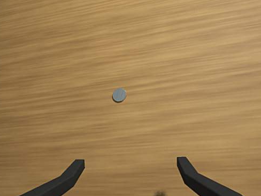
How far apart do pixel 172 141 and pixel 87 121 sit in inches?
4.33

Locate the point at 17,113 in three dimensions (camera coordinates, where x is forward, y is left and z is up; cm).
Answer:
(26.4, 16.0, -2.2)

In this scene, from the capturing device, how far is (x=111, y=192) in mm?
200

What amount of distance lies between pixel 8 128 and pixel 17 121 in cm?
1.6

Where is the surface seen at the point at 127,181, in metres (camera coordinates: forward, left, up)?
(0.200, 0.003, -0.092)

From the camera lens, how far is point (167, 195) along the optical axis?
186 mm

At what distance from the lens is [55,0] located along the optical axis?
1.041 ft

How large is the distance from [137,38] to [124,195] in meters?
0.20

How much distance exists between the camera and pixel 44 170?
0.747ft

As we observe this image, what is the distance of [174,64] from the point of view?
0.747 ft

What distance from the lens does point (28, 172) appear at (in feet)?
0.76

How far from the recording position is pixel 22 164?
9.36 inches

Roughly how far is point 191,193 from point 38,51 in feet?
0.95

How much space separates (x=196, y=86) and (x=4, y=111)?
0.27 meters

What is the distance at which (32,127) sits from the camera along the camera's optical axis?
0.823ft

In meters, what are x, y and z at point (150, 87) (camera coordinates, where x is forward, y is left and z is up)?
(0.227, -0.025, 0.014)

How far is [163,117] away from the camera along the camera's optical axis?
0.693ft
